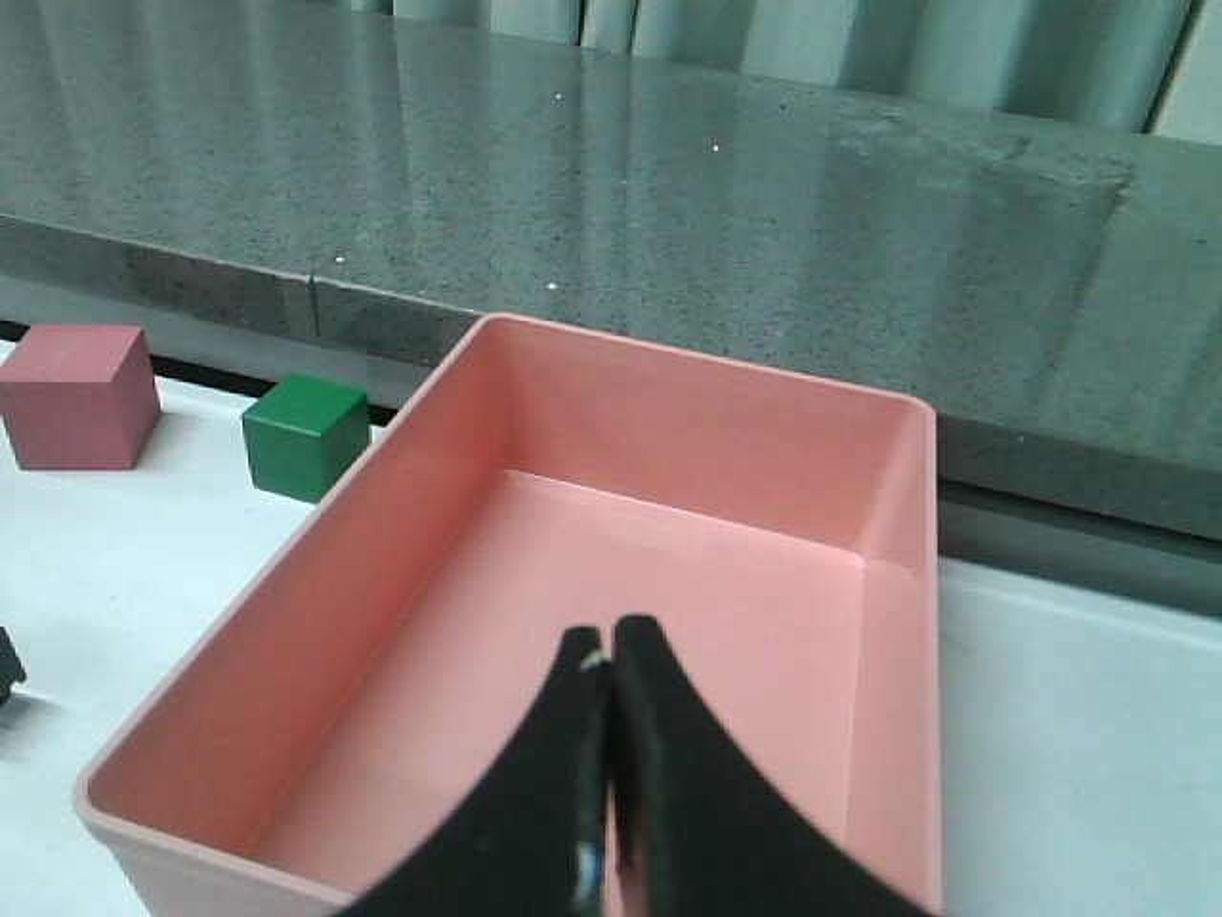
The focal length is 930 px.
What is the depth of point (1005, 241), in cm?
67.0
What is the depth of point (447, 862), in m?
0.07
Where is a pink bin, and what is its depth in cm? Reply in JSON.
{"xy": [569, 476], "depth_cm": 53.4}
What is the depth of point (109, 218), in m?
0.57
